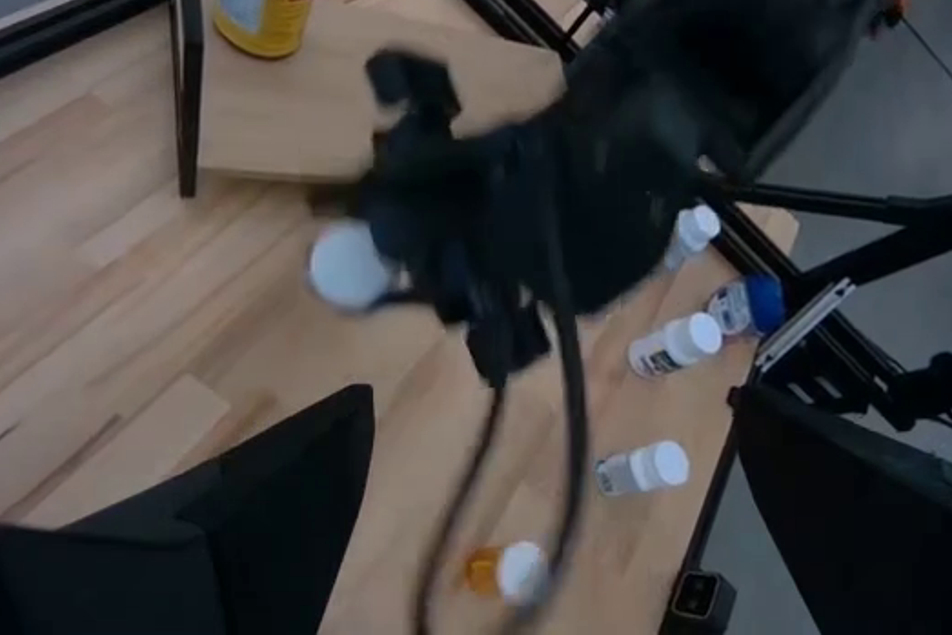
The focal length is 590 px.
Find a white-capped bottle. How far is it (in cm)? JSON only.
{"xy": [688, 341], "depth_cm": 58.5}
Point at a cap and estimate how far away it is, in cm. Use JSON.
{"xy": [523, 559], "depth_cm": 44.8}
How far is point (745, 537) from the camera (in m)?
1.797
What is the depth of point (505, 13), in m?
0.738
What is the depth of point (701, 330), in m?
0.588
